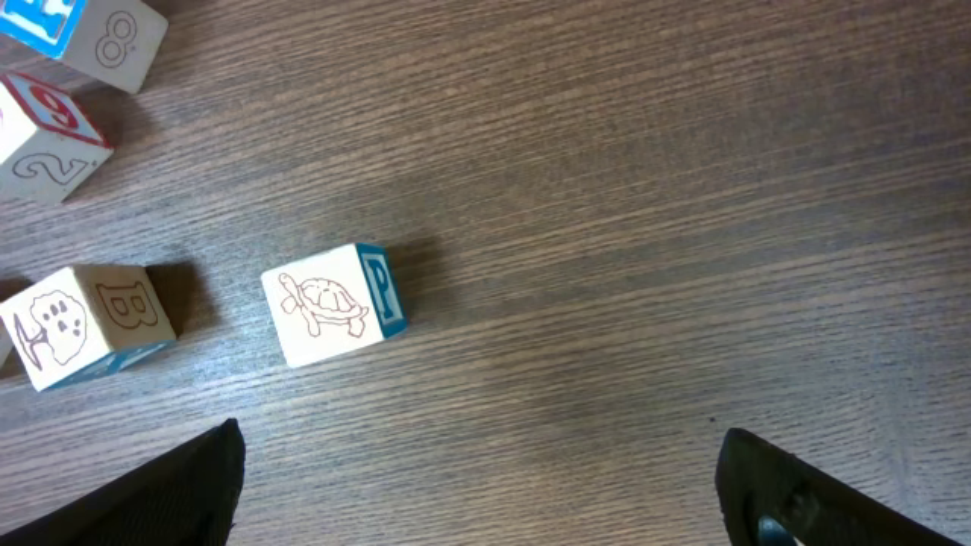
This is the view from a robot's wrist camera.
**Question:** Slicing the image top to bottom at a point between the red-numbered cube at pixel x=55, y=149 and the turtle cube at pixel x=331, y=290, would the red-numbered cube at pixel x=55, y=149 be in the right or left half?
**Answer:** Left

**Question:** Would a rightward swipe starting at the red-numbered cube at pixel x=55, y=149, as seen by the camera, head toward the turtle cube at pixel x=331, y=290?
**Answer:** Yes

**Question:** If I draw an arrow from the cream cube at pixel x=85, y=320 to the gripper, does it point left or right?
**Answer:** Right

